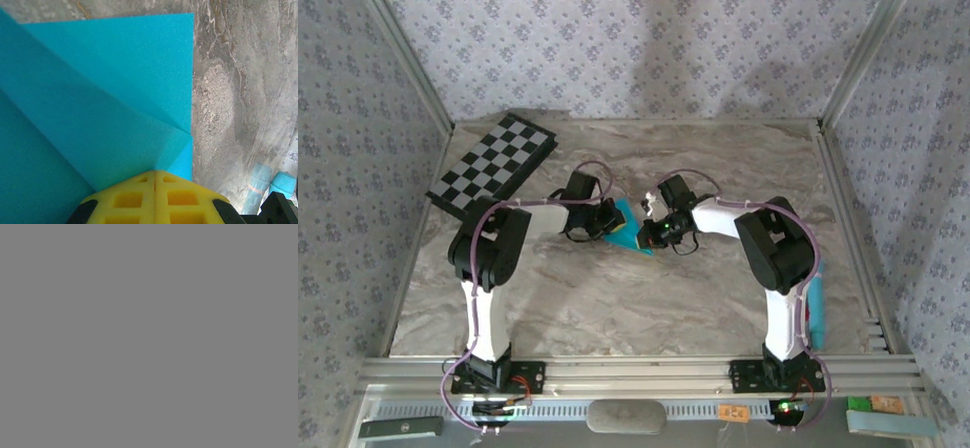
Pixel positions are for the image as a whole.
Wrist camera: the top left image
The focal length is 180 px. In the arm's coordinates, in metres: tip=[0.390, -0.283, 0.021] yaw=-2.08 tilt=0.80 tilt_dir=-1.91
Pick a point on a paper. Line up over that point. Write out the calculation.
Paper: at (93, 93)
Going straight down, the gripper lands at: (150, 179)
Error right in the image ≈ -0.028 m
Error up in the image ≈ 0.050 m
Image right, in the arm's axes = (cos(yaw), sin(yaw)) = (cos(-2.08), sin(-2.08)) = (-0.487, -0.873)
Image up, in the arm's axes = (-sin(yaw), cos(yaw)) = (0.873, -0.487)
Move = error right × image right + error up × image up = -0.028 × (-0.487, -0.873) + 0.050 × (0.873, -0.487) = (0.057, 0.000) m
New position = tip + move = (0.390, -0.283) + (0.057, 0.000) = (0.447, -0.283) m
Length of the move = √(0.057² + 0.000²) = 0.057 m
Lined up already (within 0.02 m)? 0.057 ≥ 0.02, so no
